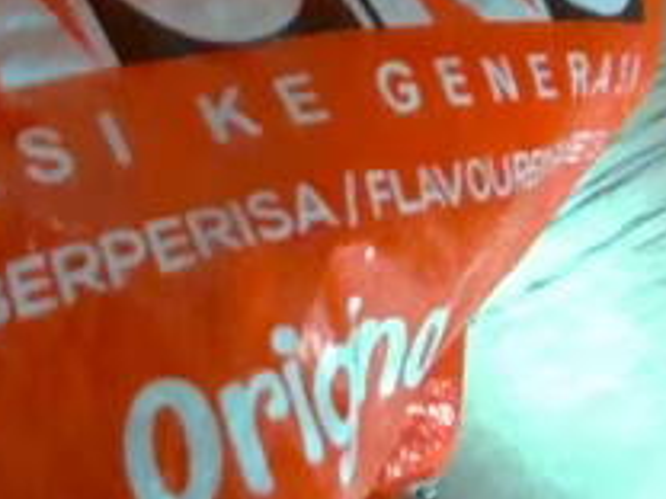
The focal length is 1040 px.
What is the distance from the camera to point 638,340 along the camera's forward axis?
240 mm

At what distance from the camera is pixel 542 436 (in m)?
0.234

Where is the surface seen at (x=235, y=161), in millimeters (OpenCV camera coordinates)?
(-9, -8, 91)

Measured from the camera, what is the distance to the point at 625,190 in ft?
0.746

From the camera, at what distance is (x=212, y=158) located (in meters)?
0.090

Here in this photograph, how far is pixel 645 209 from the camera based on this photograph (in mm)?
231

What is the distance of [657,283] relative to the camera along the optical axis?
0.781 feet

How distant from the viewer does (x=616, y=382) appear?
240 mm

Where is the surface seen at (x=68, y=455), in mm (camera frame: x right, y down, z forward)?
(-19, 14, 73)

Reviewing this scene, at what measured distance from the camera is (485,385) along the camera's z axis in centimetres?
22.4

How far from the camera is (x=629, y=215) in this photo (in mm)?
229
